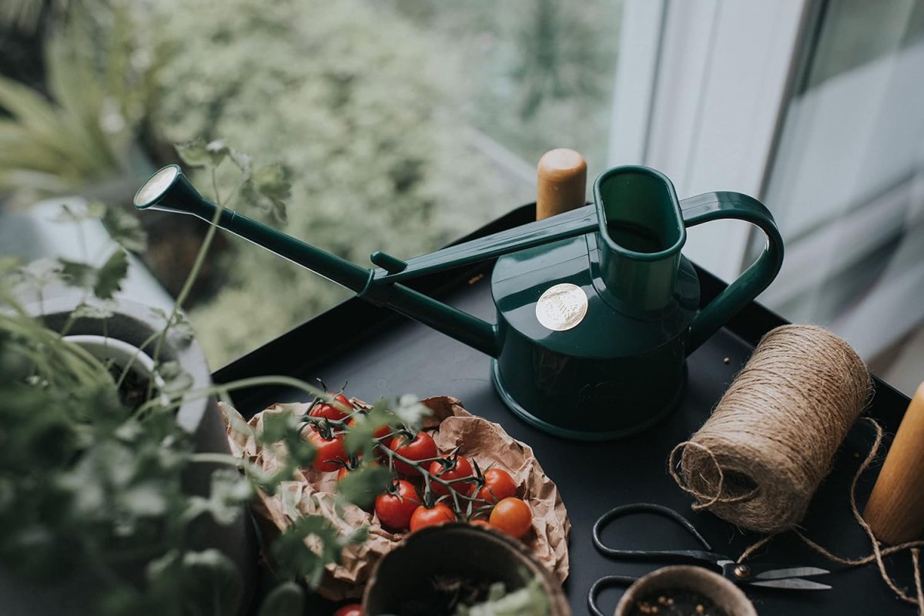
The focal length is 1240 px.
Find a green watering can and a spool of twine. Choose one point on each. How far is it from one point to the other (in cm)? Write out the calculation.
Green watering can: at (559, 295), depth ≈ 70.6 cm
Spool of twine: at (775, 430), depth ≈ 66.3 cm
Gap in the image plane ≈ 13.4 cm
Depth gap = 70.6 - 66.3 = 4.3 cm
Total distance = √(gap in the image plane² + depth gap²) = √(13.4² + 4.3²) = 14.1 cm
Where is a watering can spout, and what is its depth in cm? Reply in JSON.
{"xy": [323, 262], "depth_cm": 68.9}
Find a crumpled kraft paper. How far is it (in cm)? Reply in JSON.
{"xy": [383, 540], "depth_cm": 67.9}
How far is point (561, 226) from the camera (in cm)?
69.9
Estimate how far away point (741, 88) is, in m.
0.91
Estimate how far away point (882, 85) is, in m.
0.90
